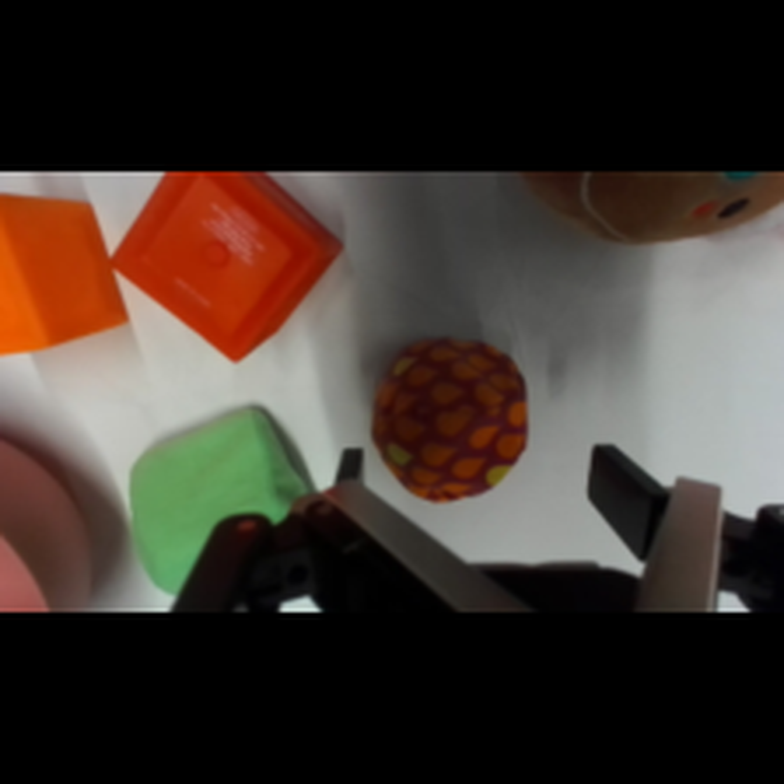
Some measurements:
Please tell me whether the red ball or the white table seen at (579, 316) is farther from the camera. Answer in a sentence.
Depth comparison of the red ball and the white table: the farther is the white table.

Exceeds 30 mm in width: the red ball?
yes

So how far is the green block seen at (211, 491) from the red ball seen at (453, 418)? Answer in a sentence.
In the real scene, the green block and the red ball are separated by 119 mm, point to point.

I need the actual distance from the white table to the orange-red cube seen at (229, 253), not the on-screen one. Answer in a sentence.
The real-world distance between the white table and the orange-red cube is approximately 152 mm.

